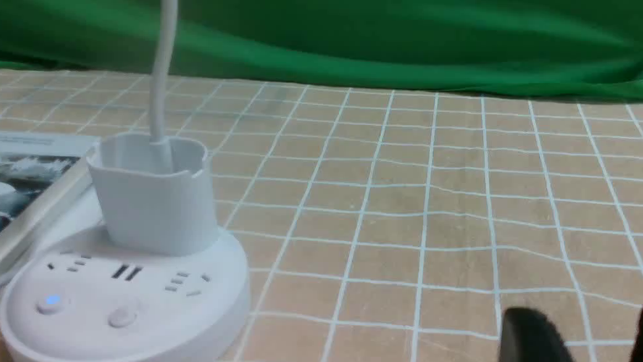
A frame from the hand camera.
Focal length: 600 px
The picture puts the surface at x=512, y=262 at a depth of 37.0 centimetres.
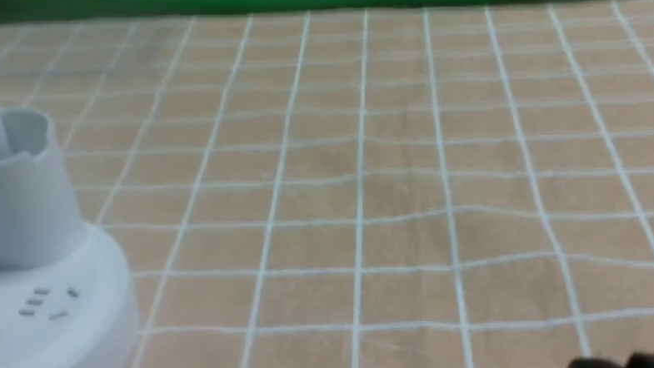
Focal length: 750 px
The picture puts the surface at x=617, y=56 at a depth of 50.4 centimetres.
